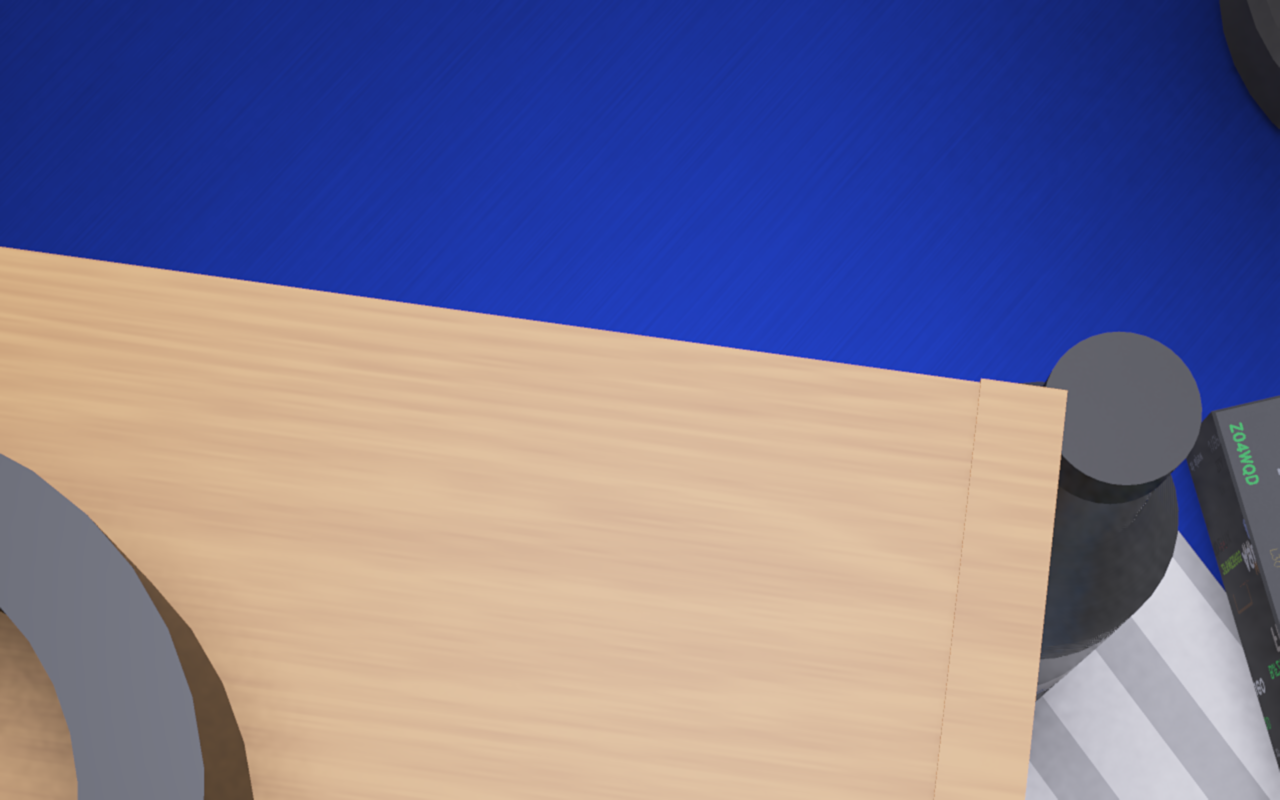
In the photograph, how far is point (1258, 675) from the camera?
0.704 metres

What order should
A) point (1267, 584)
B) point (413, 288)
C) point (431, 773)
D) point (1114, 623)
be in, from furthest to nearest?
point (413, 288)
point (1267, 584)
point (1114, 623)
point (431, 773)

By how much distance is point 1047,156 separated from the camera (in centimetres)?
75.1

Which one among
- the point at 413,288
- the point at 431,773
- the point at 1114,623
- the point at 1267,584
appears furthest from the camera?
the point at 413,288

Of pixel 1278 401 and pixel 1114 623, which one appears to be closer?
pixel 1114 623

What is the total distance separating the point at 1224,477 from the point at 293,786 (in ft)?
1.242

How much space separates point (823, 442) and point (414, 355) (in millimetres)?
63

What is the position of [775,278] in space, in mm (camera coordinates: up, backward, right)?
(35, -741, 39)

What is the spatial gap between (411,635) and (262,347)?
0.164ft

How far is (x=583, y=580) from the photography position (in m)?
0.386

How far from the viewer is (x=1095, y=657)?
0.714 m

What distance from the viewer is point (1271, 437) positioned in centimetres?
68.9

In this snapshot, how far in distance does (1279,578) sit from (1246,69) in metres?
0.157

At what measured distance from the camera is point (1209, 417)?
695 mm

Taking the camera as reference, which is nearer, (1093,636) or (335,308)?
(335,308)

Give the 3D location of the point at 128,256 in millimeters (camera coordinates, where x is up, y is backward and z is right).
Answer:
(41, -741, -146)

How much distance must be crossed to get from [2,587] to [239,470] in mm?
59

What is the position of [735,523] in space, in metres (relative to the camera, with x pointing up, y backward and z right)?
(-0.018, -0.388, 0.014)

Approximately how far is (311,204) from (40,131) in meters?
0.082

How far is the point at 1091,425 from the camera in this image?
0.492 meters

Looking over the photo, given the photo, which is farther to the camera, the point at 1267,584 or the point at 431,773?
the point at 1267,584

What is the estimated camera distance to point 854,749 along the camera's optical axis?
14.96 inches

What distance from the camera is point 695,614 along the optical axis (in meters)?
0.385
